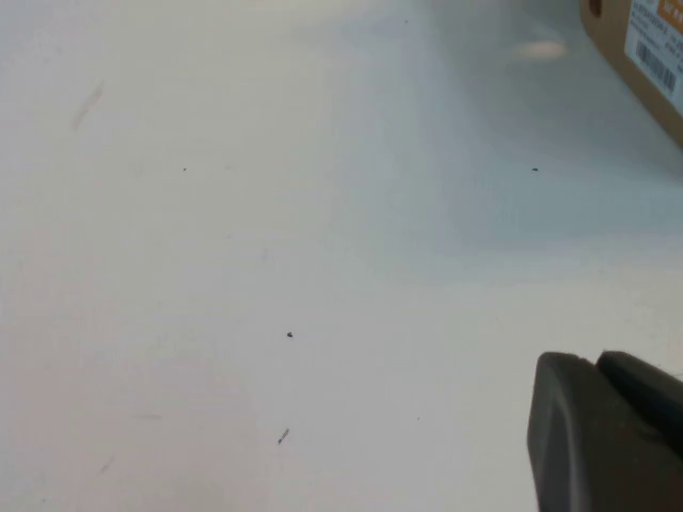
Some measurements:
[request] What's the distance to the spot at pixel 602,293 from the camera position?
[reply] 280 mm
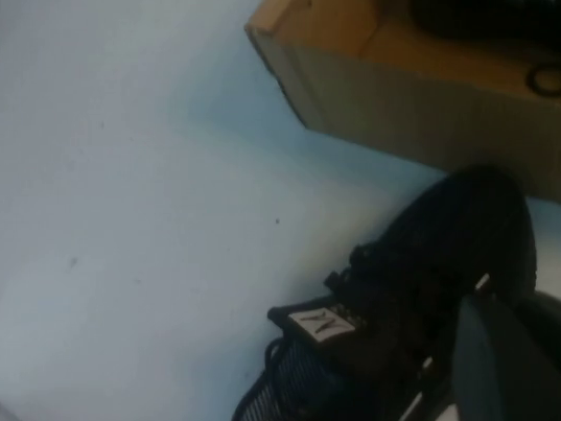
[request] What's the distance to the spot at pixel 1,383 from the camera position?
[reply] 537 mm
